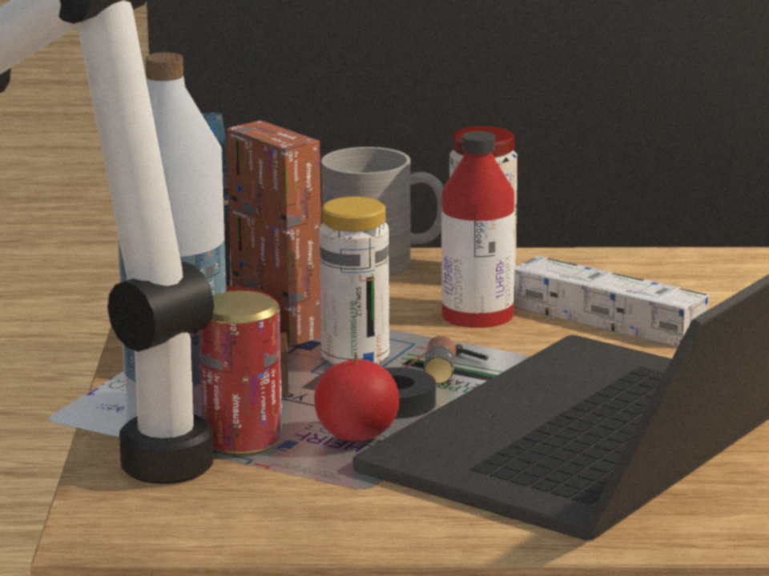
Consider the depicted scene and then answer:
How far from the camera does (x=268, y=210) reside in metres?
2.23

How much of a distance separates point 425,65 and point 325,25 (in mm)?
117

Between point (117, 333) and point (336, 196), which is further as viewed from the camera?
point (336, 196)

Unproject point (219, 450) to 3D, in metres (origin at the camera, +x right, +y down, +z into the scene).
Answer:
(-0.134, 0.132, 2.034)

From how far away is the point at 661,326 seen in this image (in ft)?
7.40

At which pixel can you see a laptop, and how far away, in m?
(584, 421), 2.064 m

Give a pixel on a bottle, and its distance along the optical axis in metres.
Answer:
(477, 238), 2.271 metres

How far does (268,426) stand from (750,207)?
908mm

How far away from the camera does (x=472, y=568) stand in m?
1.85

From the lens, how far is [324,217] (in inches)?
85.61

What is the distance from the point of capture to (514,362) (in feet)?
7.28

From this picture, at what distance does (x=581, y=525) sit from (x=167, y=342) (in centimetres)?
35.5

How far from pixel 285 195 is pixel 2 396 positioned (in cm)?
162.2

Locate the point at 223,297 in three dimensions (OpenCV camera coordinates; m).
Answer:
(-0.132, 0.008, 2.033)

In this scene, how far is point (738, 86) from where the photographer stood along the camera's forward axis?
106.89 inches

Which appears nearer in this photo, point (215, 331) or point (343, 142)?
point (215, 331)

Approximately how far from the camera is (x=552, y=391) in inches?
83.71

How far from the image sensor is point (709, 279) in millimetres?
2419

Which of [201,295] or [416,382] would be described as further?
[416,382]
